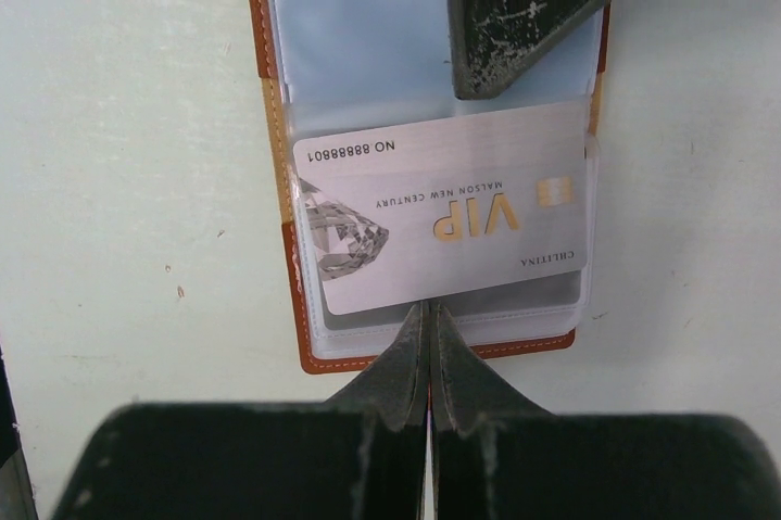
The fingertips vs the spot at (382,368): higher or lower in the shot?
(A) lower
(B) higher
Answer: B
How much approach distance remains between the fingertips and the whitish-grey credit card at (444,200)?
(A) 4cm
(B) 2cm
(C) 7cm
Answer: B
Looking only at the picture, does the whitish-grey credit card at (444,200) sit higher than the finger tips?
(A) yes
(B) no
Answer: A
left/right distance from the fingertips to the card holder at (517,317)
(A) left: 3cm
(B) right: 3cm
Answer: B
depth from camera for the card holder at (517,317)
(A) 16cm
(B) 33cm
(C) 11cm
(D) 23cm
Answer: A
